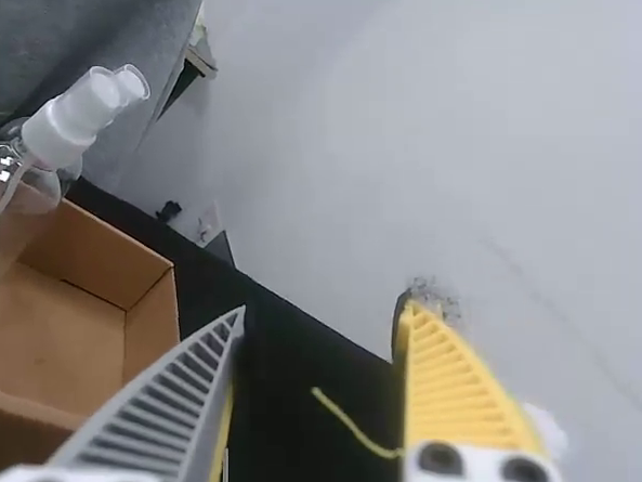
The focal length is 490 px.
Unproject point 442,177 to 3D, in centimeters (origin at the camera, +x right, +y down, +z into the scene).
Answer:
(24.0, -12.7, 98.2)

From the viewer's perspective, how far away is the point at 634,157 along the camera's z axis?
78.6 centimetres

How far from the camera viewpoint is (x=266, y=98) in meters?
1.43

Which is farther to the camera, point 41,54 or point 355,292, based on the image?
point 355,292

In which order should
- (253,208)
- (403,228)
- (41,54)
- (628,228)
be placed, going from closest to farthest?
(41,54), (628,228), (403,228), (253,208)

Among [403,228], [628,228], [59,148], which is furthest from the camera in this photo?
[403,228]

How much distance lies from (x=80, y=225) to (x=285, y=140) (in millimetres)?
1046

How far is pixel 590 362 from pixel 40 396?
72.4cm

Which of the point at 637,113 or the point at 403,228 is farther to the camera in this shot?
the point at 403,228

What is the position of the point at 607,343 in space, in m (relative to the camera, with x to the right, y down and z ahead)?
(0.415, 0.149, 0.731)

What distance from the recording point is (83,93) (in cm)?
18.8

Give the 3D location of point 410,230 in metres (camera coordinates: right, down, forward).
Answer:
(0.178, -0.022, 0.981)

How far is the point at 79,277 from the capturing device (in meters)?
0.34

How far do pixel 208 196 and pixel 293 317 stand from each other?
0.93m

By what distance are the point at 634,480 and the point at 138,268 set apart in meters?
0.70

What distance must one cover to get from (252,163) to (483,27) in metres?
0.67

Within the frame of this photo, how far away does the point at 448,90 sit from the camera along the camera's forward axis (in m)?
1.05

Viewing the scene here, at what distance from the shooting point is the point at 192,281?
494mm

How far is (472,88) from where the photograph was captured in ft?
3.32

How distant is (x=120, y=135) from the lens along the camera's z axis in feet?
2.01

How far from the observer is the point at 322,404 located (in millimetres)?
513

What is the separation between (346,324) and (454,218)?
295 mm
